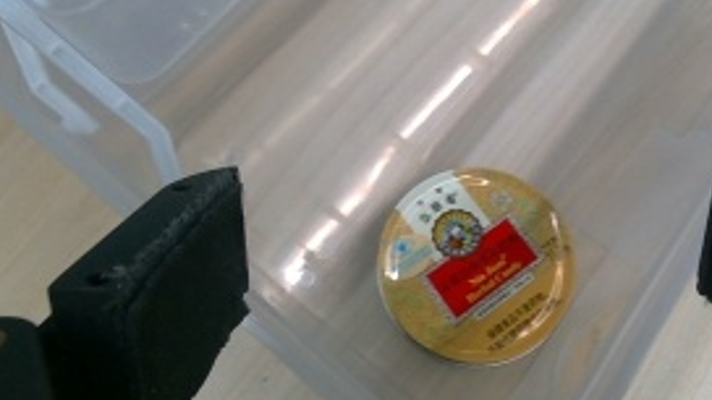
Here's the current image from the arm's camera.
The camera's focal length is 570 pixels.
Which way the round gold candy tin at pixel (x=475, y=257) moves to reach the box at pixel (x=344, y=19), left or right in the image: left.
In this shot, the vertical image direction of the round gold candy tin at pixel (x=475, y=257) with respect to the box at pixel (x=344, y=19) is down.
